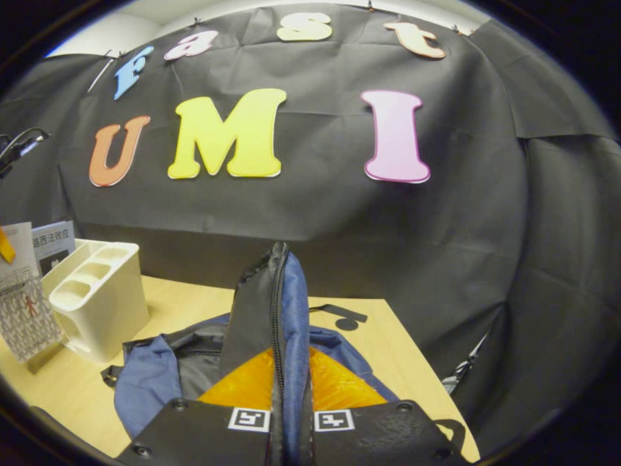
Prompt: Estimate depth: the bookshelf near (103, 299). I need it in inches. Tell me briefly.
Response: Around 10.4 inches.

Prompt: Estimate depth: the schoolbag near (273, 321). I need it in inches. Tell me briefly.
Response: Around 5.0 inches.

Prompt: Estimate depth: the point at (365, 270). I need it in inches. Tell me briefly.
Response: Around 24.5 inches.

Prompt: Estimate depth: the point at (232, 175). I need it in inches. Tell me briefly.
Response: Around 23.8 inches.

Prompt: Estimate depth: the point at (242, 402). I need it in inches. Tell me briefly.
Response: Around 2.5 inches.

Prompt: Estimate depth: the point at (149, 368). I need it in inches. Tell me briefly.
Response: Around 9.4 inches.

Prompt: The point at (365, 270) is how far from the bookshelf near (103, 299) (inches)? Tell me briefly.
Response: roughly 23.9 inches

